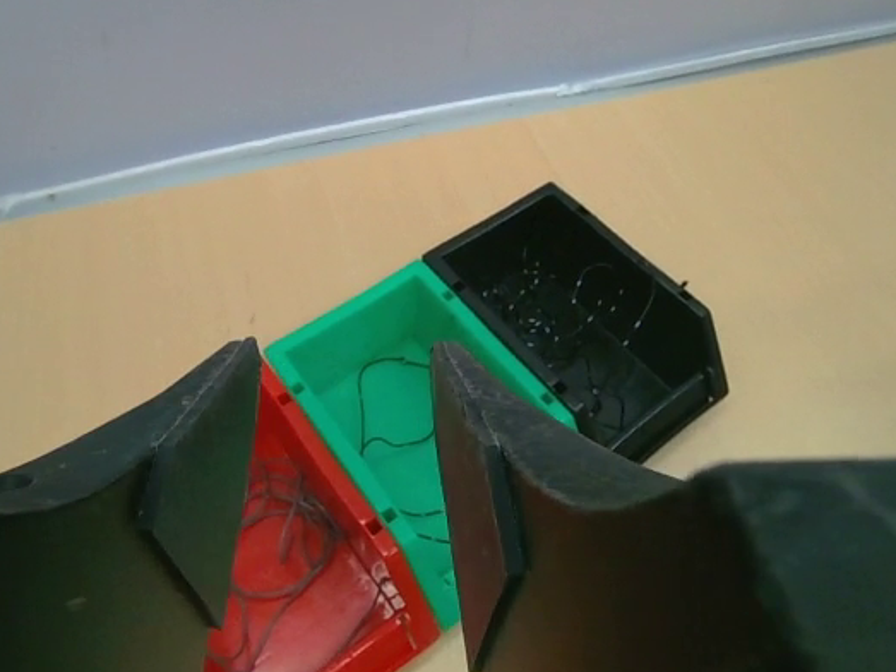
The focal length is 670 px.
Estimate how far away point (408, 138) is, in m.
0.626
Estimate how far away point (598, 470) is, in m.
0.076
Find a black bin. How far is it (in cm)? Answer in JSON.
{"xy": [591, 316], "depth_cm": 49.7}
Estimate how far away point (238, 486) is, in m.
0.131
